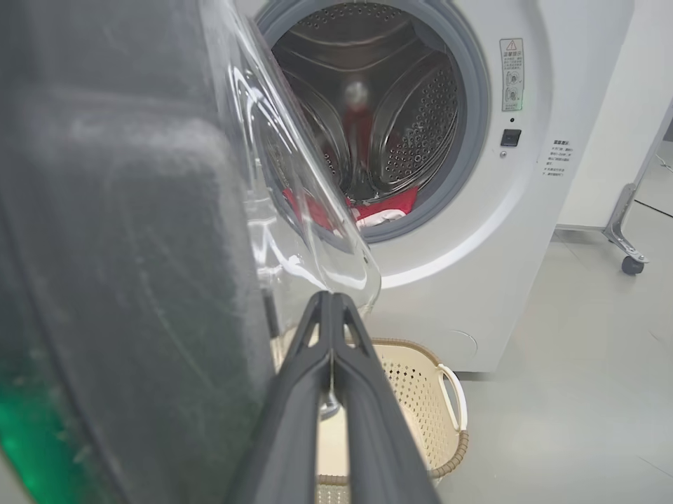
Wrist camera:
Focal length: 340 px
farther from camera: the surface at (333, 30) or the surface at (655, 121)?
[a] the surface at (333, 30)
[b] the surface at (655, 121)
b
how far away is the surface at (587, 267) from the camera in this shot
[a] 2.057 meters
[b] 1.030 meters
b
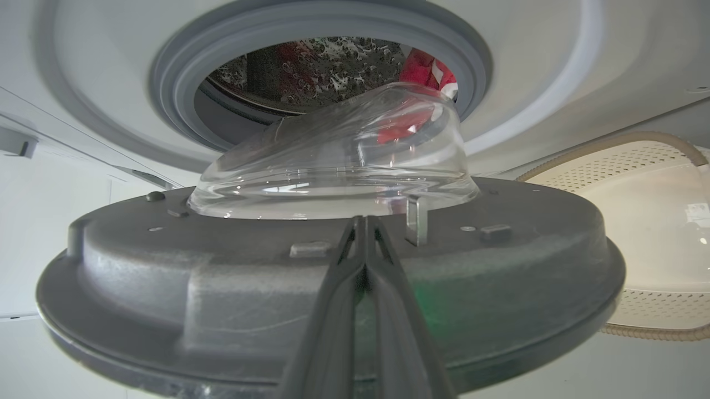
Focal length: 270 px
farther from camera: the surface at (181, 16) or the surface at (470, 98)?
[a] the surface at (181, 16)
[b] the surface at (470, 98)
b
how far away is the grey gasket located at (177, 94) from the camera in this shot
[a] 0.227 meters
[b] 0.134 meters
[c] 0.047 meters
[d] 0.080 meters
a
